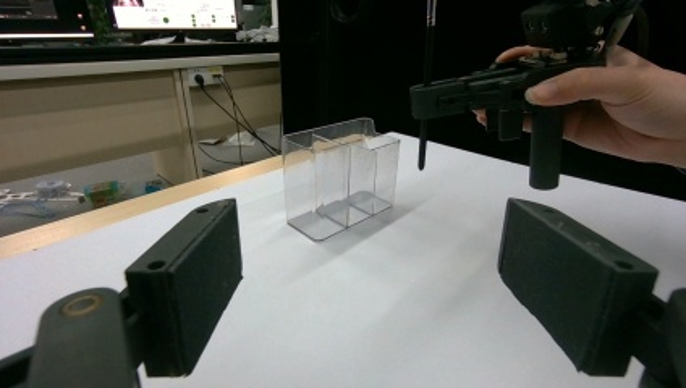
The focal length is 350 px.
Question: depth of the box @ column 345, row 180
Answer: 36 cm.

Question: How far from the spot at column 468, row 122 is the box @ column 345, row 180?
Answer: It comes to 88 cm.

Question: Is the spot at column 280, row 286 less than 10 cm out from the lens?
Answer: nope

